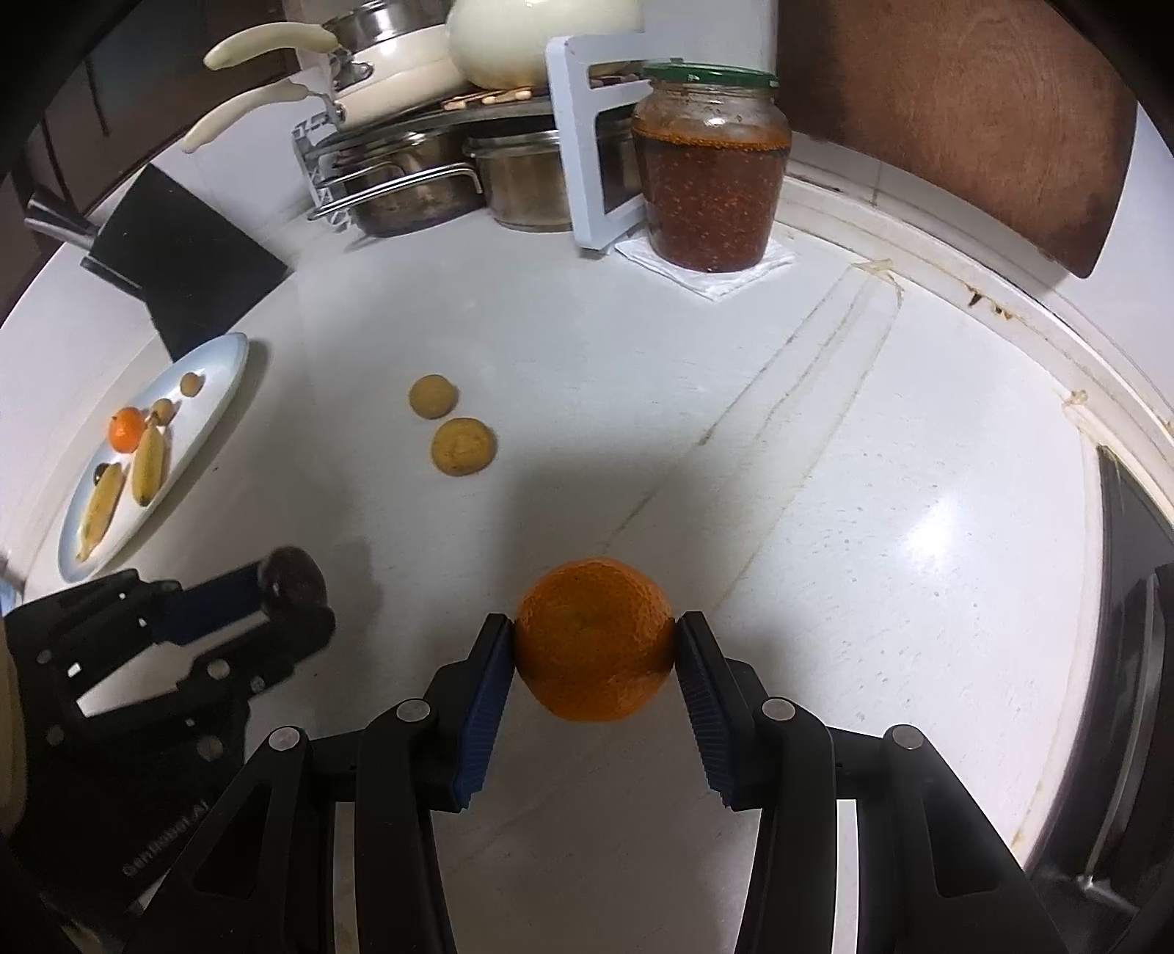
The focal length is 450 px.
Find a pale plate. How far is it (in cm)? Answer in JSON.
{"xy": [218, 359], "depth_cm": 28.9}
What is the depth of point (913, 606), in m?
0.150
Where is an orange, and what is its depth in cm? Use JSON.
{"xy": [593, 637], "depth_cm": 10.6}
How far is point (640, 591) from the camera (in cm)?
11.4
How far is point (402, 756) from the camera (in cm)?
6.3
